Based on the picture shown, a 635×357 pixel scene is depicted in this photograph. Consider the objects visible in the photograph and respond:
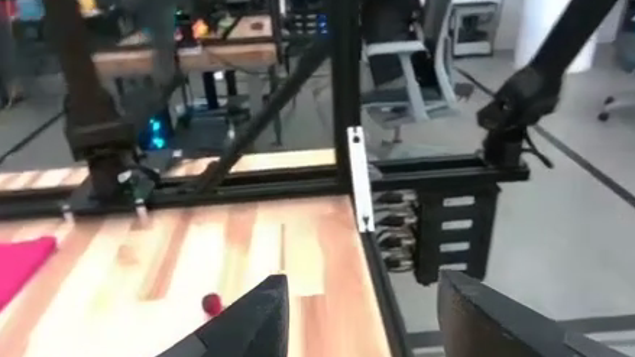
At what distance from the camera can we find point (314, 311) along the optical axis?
48.7 centimetres

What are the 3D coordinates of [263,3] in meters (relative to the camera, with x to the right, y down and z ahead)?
(-0.275, -0.893, 2.464)

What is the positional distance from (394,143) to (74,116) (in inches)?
84.00

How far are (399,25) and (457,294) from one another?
2341 mm

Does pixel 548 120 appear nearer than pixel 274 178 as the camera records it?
No

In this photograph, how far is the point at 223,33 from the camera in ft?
6.692

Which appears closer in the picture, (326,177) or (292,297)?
(292,297)

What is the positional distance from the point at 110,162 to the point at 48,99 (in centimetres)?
443.4

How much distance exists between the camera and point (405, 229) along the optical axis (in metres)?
0.772

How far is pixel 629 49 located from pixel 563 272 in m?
2.758

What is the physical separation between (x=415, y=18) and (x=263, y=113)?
74.51 inches

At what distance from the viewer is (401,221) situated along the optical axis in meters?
0.767

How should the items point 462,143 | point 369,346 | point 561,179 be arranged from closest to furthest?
point 369,346 < point 561,179 < point 462,143

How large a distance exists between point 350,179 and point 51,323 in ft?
1.387

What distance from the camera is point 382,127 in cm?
246.5

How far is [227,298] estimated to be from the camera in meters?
0.515

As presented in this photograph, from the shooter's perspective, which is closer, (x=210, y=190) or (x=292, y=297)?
(x=292, y=297)

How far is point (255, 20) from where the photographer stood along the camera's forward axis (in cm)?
227.2

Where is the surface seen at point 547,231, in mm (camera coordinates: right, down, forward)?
(1079, 253, 2178)

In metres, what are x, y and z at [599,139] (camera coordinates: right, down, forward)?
(1.886, -0.258, 3.135)

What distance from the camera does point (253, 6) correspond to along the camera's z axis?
8.292 feet

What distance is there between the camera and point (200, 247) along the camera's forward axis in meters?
0.611

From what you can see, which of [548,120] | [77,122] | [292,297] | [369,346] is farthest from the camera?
[548,120]
